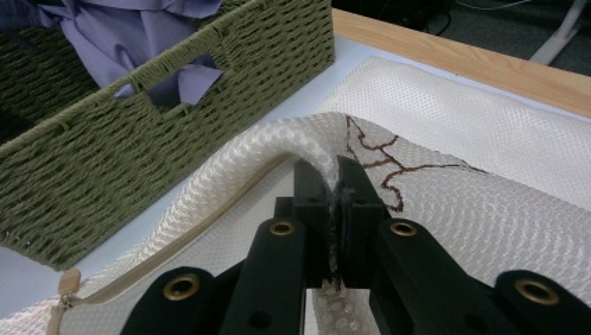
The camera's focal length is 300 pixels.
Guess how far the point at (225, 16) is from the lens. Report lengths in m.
About 0.264 meters.

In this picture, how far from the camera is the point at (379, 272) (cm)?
Depth: 7.6 centimeters.

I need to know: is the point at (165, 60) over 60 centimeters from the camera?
no

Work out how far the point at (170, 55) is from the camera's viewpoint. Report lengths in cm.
Estimated at 24.4 centimeters.

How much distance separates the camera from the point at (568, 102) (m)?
Around 0.322 meters.

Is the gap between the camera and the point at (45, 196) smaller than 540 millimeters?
yes

